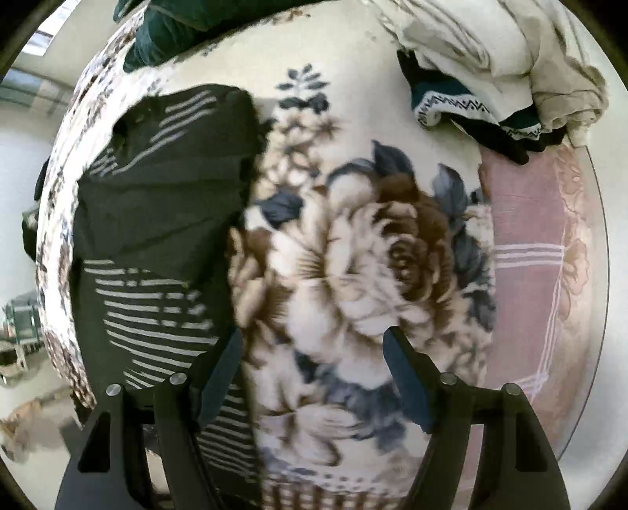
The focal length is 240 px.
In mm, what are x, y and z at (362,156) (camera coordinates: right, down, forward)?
(50, -110, 218)

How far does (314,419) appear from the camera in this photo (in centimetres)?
21.9

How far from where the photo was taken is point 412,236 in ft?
0.68

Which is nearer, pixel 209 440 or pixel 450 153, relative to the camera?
pixel 450 153

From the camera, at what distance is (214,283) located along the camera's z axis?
24.4 cm

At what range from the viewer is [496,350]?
0.596ft

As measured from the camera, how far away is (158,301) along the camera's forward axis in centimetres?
25.3

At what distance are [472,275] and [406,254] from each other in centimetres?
7.0

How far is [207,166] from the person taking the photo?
232 millimetres

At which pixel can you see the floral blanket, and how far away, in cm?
(353, 251), 22.2 cm

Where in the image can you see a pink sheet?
[526,251]

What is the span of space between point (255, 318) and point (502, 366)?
0.887 feet

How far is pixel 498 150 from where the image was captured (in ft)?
0.57

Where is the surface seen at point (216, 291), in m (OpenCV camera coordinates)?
(-0.101, 0.026, 0.244)

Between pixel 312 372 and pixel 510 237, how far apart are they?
243 millimetres

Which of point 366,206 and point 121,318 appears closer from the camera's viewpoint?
point 366,206

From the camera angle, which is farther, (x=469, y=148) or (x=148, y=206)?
(x=148, y=206)

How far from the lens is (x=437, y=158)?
19.9 centimetres

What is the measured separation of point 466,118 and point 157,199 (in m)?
0.35
